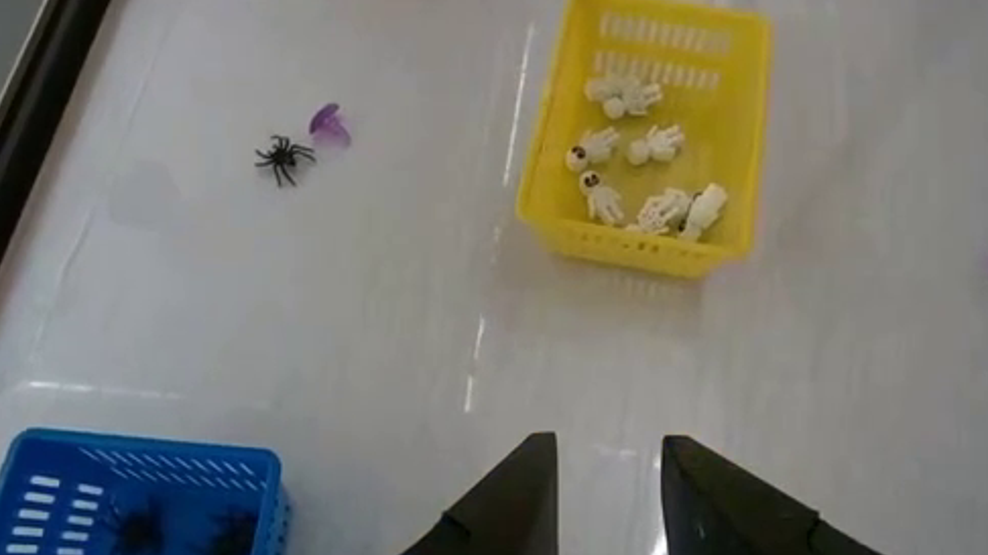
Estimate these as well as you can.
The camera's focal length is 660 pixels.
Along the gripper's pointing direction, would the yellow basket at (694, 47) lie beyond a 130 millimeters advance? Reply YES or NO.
YES.
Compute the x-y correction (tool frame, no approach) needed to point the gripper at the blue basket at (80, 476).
Left 225 millimeters, then down 100 millimeters.
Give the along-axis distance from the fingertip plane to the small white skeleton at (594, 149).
About 293 millimeters.
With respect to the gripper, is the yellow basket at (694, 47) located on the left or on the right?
Right.
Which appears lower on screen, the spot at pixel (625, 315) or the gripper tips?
The gripper tips.
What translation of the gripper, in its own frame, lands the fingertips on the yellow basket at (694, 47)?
Right 69 millimeters, then up 89 millimeters, then forward 312 millimeters.
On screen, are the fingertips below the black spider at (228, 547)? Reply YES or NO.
NO.
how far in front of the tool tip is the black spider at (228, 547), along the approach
About 158 millimeters.
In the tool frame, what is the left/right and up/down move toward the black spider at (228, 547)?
Left 162 millimeters, then down 137 millimeters.
